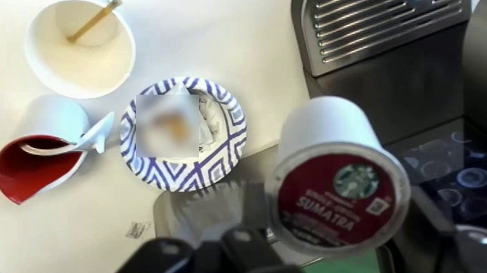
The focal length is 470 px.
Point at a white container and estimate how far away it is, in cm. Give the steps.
Position in the image: (338, 187)
Edges: (275, 162), (409, 199)
Size in pixels = sqrt((409 - 275)^2 + (199 - 162)^2) = 139 px
Physical size: about 4.6 cm
Depth = focal length * physical size / size in pixels = 470 * 4.6 / 139 = 15.6 cm
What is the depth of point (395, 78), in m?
0.49
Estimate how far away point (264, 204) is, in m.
0.15
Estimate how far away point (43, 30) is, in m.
0.40
